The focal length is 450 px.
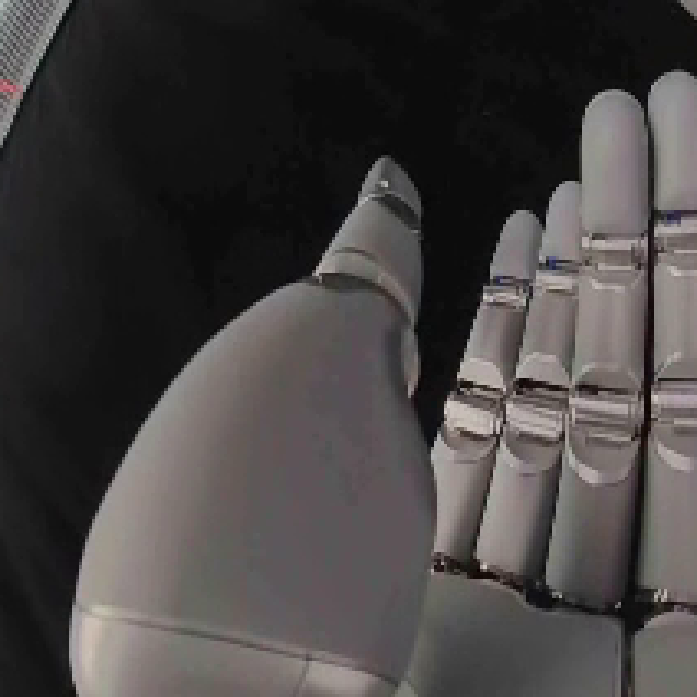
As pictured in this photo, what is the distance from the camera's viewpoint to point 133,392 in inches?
27.83

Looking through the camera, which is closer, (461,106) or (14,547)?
(461,106)

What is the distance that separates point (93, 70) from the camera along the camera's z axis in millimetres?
841

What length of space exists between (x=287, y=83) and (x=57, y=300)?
556 millimetres

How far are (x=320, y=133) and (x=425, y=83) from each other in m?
0.167

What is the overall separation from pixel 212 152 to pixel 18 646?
90.7cm

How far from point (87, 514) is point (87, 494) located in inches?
1.11

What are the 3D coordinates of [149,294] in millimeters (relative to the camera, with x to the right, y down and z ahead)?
(-332, -69, 715)

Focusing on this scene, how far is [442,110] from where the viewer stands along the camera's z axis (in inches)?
23.51

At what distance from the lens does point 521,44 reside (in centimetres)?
57.0

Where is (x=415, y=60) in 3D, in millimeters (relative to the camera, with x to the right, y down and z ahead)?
(97, -343, 616)

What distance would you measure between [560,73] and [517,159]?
0.430 feet

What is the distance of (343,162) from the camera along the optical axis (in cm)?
63.3

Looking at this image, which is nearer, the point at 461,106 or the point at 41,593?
the point at 461,106

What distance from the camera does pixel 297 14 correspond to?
687mm

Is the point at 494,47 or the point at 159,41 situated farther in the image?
the point at 159,41

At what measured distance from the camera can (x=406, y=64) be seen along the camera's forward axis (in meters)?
0.620

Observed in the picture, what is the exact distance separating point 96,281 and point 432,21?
2.225 feet

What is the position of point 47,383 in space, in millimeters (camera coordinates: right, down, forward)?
(-587, 60, 777)

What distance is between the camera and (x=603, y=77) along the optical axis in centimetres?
53.2

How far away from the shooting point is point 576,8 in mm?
548
